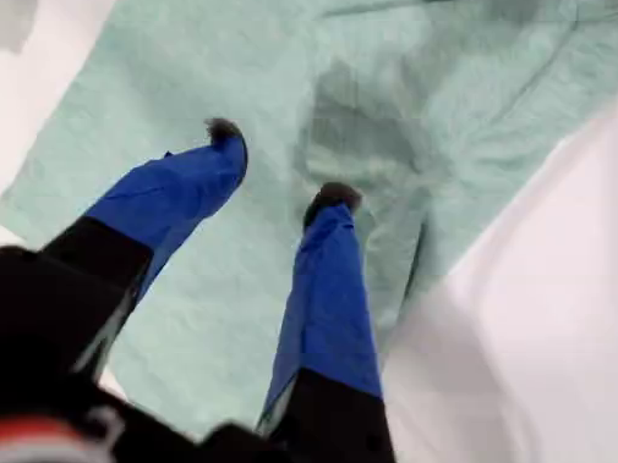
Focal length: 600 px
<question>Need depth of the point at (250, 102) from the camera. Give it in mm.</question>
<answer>308</answer>
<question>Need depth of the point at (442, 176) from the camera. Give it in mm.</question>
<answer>276</answer>
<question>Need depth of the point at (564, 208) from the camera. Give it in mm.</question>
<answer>259</answer>
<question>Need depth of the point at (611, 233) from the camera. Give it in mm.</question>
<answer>254</answer>
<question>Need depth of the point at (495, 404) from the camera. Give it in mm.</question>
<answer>282</answer>
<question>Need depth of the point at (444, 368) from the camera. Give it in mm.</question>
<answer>290</answer>
